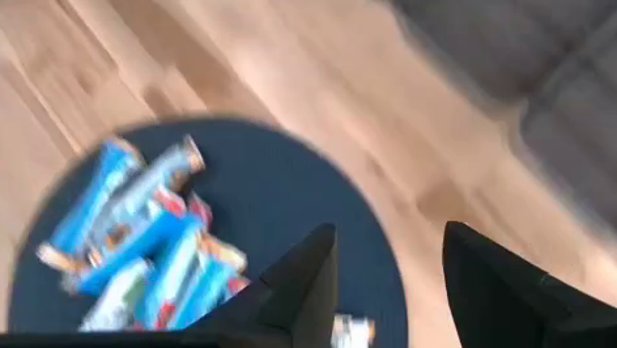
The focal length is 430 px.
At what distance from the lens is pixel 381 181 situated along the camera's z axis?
0.368 metres

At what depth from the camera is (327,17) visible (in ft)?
1.278

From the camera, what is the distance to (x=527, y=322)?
61 mm

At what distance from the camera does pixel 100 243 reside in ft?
1.318

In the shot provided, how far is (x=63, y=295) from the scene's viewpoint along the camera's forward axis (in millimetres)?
432

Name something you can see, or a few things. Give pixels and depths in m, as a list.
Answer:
- bars (148, 237): 0.388 m

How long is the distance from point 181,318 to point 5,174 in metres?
0.250

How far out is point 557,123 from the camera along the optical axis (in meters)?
0.333

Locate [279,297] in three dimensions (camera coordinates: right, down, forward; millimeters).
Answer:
(-4, 19, 68)

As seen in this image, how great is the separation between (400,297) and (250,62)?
252 millimetres

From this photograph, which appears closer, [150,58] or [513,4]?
[513,4]

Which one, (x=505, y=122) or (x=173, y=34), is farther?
(x=173, y=34)

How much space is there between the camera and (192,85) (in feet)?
1.369

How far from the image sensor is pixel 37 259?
442 mm

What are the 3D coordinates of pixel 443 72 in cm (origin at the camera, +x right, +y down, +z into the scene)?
(11.9, -8.9, 36.1)

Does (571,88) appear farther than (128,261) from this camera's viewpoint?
No

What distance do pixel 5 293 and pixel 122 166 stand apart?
0.603 ft

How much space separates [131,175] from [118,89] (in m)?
0.094
